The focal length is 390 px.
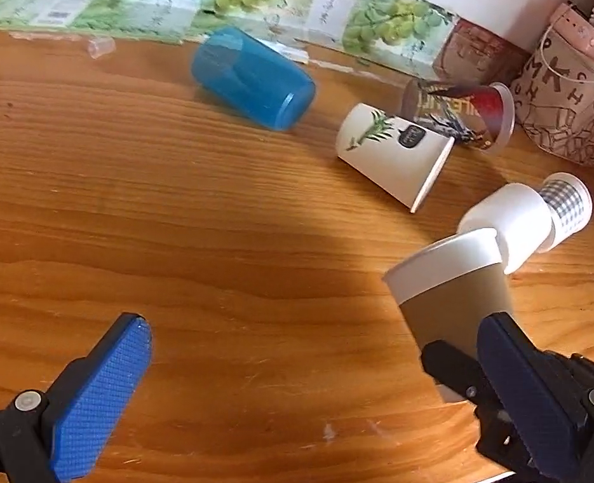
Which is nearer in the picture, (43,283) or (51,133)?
(43,283)

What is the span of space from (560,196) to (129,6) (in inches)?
22.35

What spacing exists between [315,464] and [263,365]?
65 mm

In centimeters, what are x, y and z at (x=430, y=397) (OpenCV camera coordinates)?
(8.6, 10.4, 23.3)

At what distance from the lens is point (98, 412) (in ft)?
0.259

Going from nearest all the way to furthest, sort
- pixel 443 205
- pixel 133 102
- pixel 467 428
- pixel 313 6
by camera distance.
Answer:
1. pixel 467 428
2. pixel 133 102
3. pixel 443 205
4. pixel 313 6

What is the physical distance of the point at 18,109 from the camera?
0.267 meters

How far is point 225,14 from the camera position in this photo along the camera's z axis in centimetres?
46.0

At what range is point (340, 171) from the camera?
334 mm

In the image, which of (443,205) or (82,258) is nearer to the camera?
(82,258)

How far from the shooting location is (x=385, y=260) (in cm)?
29.0

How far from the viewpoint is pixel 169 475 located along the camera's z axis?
16.7 cm

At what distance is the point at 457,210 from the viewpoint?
354 mm

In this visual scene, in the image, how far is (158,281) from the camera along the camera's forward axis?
228 mm

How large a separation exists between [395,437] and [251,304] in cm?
12.2

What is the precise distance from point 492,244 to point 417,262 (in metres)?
0.044

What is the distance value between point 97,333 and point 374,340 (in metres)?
0.171

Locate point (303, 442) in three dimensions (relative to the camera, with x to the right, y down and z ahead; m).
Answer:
(0.003, 0.112, 0.197)

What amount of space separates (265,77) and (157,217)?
0.147m

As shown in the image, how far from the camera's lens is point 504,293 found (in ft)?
0.614

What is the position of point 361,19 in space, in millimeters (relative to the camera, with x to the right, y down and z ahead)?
(90, -310, 480)

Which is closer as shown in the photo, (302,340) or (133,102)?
(302,340)

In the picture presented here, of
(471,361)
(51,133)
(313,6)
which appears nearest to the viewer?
(471,361)
